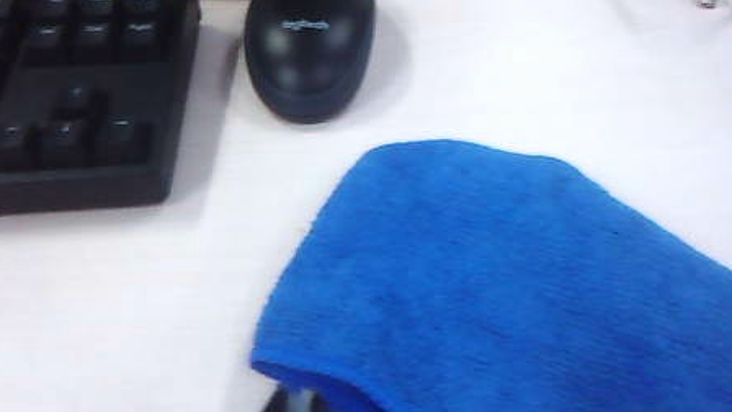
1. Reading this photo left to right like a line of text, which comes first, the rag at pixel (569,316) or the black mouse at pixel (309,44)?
the black mouse
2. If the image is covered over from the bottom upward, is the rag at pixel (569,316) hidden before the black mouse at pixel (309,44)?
yes
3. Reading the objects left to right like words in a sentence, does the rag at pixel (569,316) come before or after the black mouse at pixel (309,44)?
after
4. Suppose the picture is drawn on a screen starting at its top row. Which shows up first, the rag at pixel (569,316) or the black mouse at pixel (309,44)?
the black mouse
